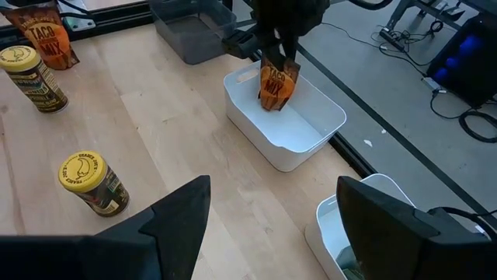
Query: If rows were numbered upward starting from the bottom edge, which of the orange-brown packet located at (278, 81) or the carried yellow-lidded jar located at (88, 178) would be in a lower-numbered row?
Result: The carried yellow-lidded jar
Query: After rotating the image 180 degrees, is the orange-brown packet located at (278, 81) on the left or right of the carried yellow-lidded jar?
Result: Left
Query: If you swept your eyes down from the top edge of the picture, which of the carried yellow-lidded jar or the orange-brown packet located at (278, 81) would you come to first?
Result: The orange-brown packet
Query: Copying the photo's arrangement of the carried yellow-lidded jar and the orange-brown packet located at (278, 81) onto a shelf, which side would the carried yellow-lidded jar occupy, right or left?
Result: Left
Query: Starting at the camera, which would the arm touch after the longer straight move, the orange-brown packet located at (278, 81) or the carried yellow-lidded jar?
Result: The orange-brown packet
